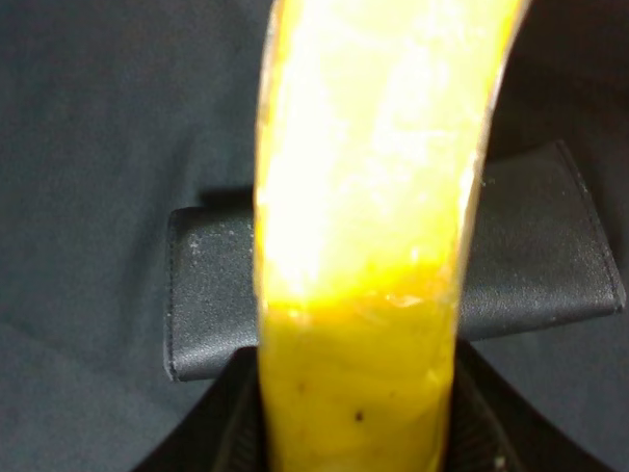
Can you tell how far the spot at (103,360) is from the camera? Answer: 30.2 centimetres
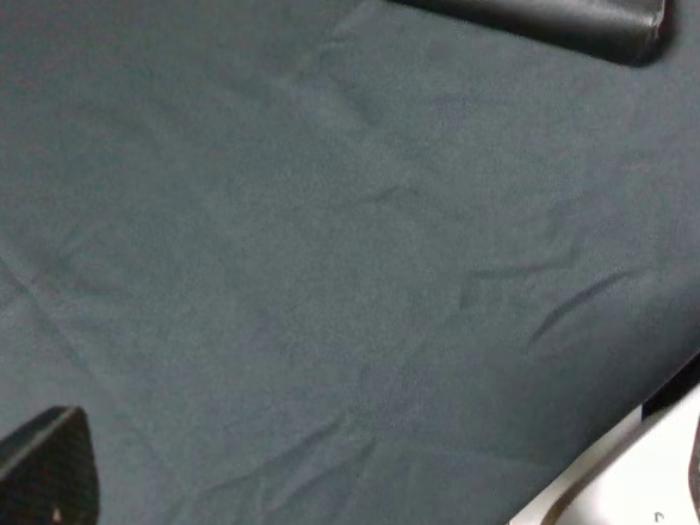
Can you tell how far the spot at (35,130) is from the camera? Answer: 41.3 centimetres
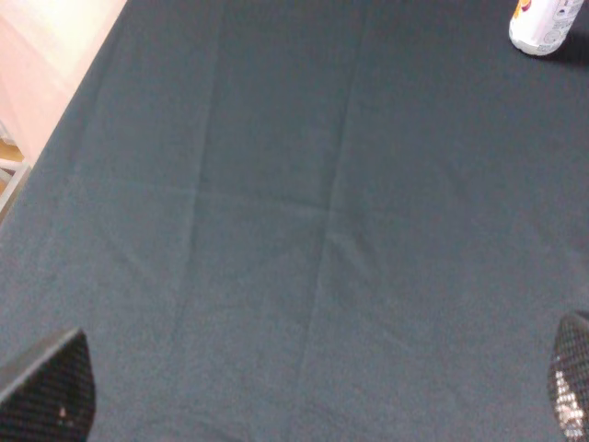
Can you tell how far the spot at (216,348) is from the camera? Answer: 36.4 centimetres
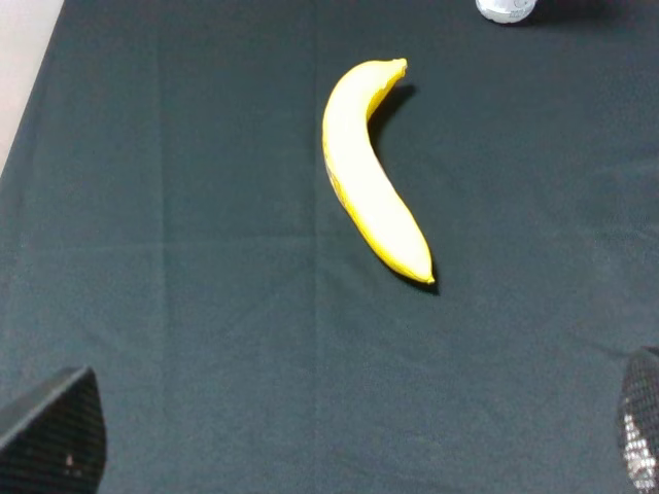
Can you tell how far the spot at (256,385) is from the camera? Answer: 36.8 centimetres
